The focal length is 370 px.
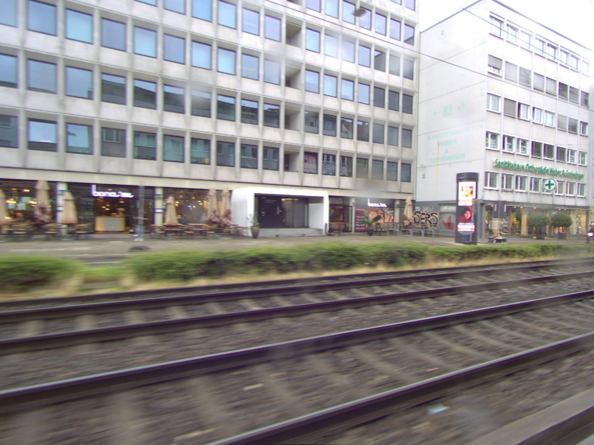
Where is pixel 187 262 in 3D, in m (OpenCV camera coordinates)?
(-2.39, 0.84, 8.02)

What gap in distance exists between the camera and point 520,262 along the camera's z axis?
13441 millimetres

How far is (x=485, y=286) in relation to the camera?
8550mm

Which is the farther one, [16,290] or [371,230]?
[371,230]

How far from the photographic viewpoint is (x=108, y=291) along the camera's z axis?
6.94 meters

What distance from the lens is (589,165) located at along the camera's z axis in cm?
4048

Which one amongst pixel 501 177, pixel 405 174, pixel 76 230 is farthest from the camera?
pixel 405 174

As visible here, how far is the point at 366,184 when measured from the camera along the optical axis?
34229 mm

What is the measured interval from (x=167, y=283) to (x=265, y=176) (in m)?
22.0

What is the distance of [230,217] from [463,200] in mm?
15907

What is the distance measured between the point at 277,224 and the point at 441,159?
17440mm

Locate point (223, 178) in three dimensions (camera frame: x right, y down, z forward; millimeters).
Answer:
(-5504, -3119, 27398)

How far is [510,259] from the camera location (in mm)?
13614

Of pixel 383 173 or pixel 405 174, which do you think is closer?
pixel 383 173

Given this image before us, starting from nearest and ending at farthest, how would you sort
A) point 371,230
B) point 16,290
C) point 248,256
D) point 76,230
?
point 16,290 < point 248,256 < point 76,230 < point 371,230

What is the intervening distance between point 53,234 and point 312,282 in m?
19.0

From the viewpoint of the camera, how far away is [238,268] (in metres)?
8.67

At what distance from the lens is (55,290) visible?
22.6 feet

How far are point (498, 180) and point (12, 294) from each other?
115ft

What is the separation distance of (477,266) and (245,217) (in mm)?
16277

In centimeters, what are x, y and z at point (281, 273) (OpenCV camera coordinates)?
(-39, 121, 906)

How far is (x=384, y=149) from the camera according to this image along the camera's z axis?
35220 mm

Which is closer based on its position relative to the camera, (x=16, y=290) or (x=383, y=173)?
(x=16, y=290)
